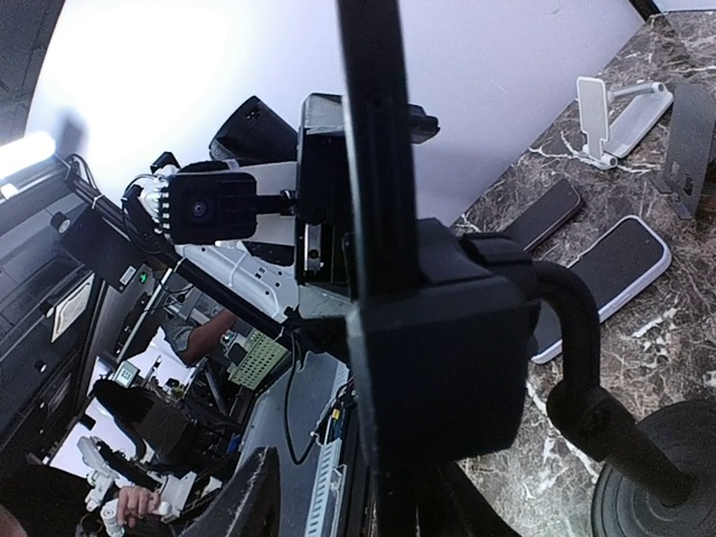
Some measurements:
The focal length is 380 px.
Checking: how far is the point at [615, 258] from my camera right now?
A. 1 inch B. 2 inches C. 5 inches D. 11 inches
D
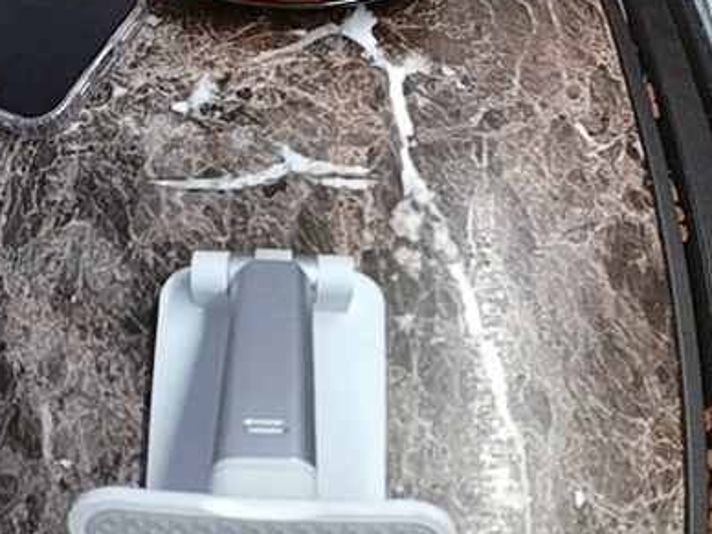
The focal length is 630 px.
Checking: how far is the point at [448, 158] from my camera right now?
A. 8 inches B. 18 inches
A
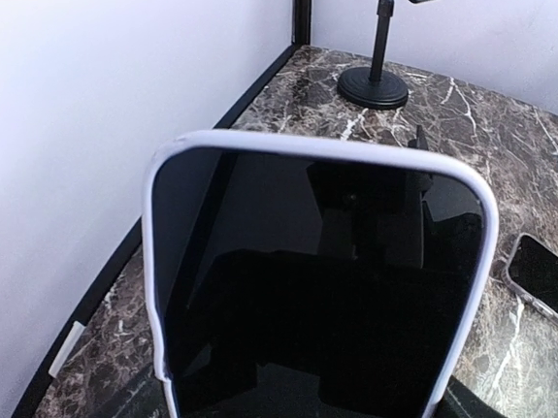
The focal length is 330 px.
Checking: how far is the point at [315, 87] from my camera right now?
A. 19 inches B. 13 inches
A
